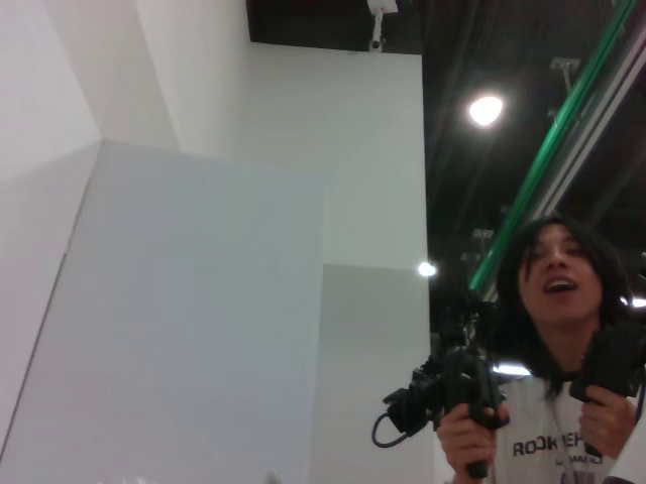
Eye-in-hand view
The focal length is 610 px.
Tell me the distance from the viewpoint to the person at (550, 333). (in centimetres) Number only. 111.3
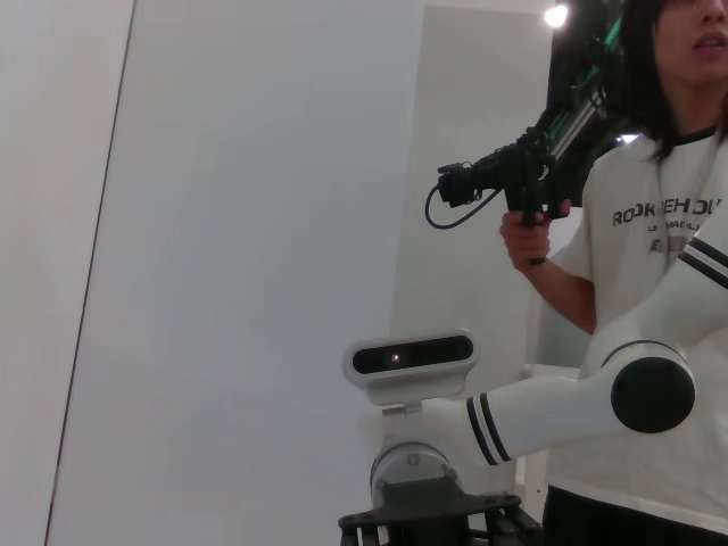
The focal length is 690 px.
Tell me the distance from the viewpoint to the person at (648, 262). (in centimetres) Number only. 106.4
